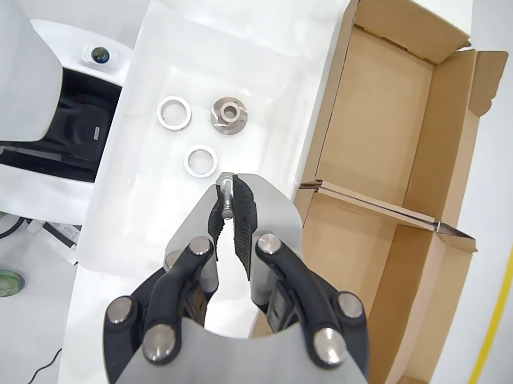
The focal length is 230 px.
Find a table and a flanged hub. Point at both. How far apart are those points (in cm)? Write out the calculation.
Table: at (249, 12), depth: about 35.3 cm
Flanged hub: at (228, 115), depth: about 34.0 cm
Gap in the image plane: about 17.5 cm
Depth gap = 35.3 - 34.0 = 1.3 cm
Distance = sqrt(gap in the image plane^2 + depth gap^2) = sqrt(17.5^2 + 1.3^2) = 17.5 cm
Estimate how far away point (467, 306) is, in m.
1.20
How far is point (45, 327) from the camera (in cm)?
95.6
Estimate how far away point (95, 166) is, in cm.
73.7
